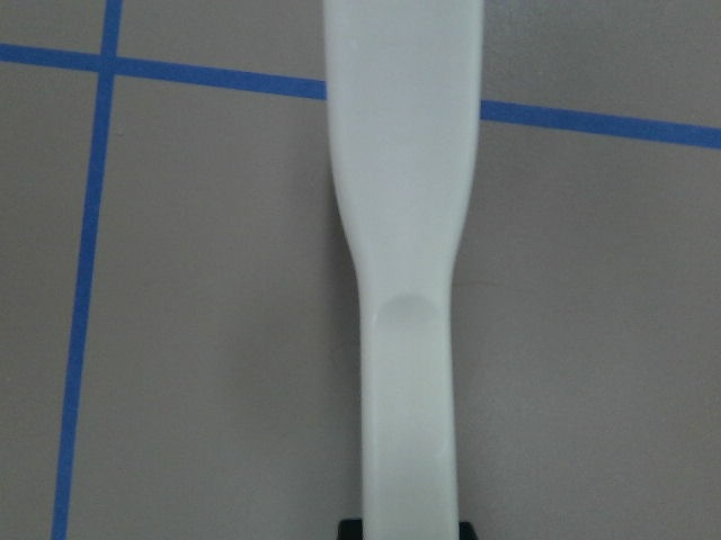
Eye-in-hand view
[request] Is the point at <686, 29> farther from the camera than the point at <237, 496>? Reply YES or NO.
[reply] NO
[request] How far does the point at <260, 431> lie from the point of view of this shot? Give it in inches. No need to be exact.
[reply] 12
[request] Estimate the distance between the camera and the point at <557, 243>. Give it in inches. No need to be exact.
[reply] 11
